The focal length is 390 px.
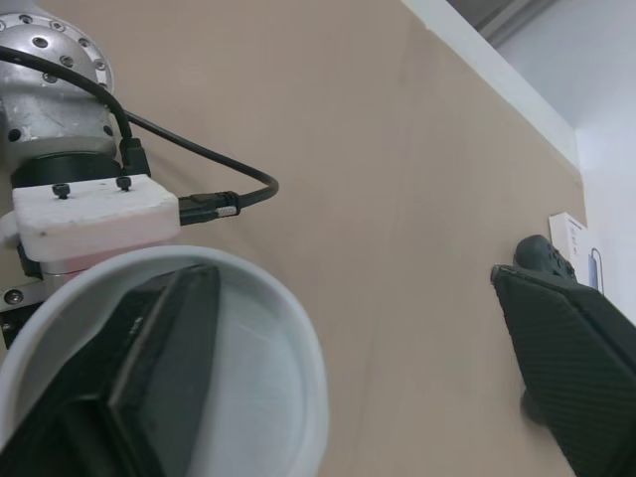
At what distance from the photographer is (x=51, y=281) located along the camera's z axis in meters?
0.124

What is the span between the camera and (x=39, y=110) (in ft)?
0.568

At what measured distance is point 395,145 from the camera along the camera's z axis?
1.339 feet

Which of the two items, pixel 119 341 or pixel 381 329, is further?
pixel 381 329

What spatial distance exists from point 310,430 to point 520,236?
19.06 inches

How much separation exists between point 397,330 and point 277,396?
242mm

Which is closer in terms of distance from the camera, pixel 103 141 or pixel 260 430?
pixel 260 430

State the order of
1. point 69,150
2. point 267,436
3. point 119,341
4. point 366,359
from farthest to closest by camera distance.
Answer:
point 366,359 → point 69,150 → point 267,436 → point 119,341

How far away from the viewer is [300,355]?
9.8cm

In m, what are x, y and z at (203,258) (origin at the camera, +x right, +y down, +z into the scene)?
(-0.027, 0.005, 0.092)

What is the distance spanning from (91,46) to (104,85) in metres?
0.022

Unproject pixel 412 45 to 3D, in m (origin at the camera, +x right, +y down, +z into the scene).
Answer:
(0.125, -0.258, 0.512)

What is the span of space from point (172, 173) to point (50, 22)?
98 mm

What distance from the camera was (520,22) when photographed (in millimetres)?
939

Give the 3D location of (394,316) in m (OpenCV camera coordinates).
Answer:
(0.062, 0.065, 0.324)

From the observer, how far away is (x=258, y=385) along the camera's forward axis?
0.306ft

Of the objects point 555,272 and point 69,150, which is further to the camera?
point 555,272

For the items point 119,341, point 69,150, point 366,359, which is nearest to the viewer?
point 119,341

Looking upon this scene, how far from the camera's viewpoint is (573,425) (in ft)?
0.231

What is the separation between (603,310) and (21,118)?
220 mm

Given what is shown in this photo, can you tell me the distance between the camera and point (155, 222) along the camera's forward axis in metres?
0.136

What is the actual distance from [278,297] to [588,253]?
2.007ft

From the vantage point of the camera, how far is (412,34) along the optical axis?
524 millimetres
